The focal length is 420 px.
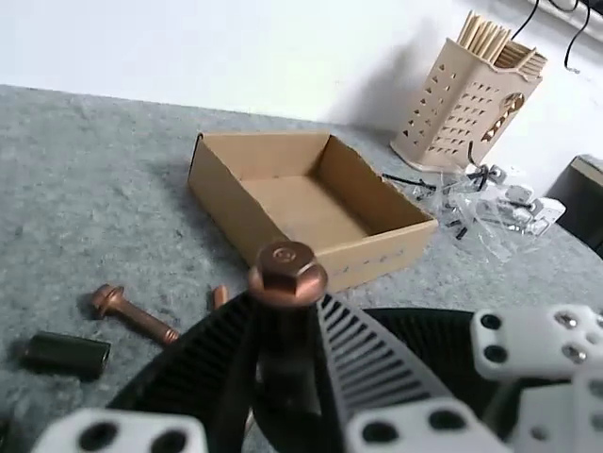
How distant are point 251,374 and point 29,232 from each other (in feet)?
0.72

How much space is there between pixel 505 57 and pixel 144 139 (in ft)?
1.65

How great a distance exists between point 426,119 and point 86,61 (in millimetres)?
404

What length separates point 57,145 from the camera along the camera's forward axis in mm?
329

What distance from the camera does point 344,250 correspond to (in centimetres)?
27.9

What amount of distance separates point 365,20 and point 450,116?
0.17 m

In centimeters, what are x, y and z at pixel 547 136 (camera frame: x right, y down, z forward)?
(50.8, -18.8, 88.2)

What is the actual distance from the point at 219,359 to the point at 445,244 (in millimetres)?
355

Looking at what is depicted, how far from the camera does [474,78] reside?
536 mm

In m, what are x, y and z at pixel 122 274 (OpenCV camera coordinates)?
(-0.107, 0.028, 0.256)

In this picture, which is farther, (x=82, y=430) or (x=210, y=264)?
(x=210, y=264)

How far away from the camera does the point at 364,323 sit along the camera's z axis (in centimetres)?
9.9

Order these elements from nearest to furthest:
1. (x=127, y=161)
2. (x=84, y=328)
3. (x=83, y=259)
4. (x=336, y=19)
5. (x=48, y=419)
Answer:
(x=48, y=419), (x=84, y=328), (x=83, y=259), (x=127, y=161), (x=336, y=19)

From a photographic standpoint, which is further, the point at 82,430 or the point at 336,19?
the point at 336,19

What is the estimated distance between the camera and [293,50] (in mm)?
511

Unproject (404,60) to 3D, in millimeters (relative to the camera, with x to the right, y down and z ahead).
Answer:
(148, -239, 614)

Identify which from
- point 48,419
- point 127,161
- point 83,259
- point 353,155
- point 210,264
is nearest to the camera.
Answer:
point 48,419

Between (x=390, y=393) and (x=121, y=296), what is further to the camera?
(x=121, y=296)

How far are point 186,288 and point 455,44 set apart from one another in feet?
1.48

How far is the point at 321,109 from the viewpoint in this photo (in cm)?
58.3

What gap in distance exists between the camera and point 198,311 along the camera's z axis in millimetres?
253

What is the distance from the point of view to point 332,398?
83 mm

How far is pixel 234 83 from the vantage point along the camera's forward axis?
499mm
